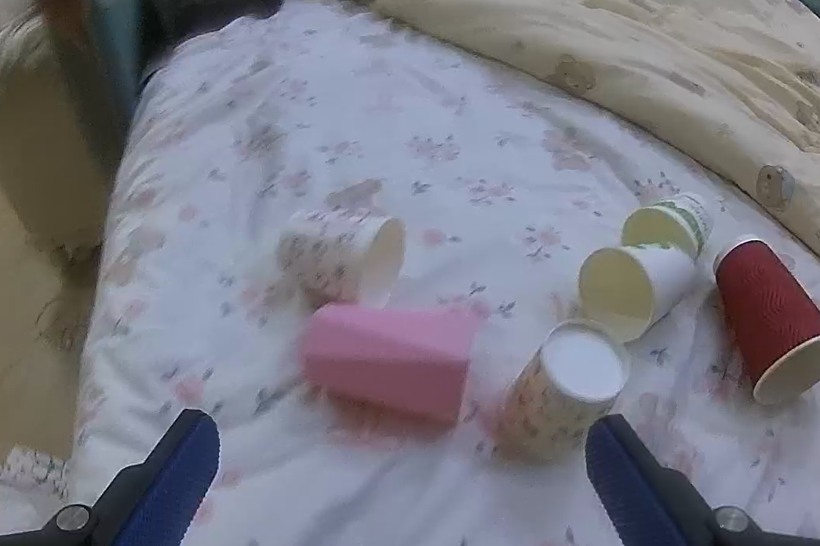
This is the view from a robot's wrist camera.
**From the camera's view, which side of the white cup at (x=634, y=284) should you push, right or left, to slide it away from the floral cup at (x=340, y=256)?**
left

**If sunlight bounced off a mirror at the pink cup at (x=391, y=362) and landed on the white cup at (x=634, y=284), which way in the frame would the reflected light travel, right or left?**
right

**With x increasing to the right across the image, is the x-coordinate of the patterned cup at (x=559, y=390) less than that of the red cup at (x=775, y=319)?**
yes

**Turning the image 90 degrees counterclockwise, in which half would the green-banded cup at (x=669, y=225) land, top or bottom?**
top

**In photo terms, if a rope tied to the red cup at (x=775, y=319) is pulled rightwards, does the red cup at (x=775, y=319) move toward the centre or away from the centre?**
away from the centre

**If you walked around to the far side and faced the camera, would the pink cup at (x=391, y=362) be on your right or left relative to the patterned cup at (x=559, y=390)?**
right

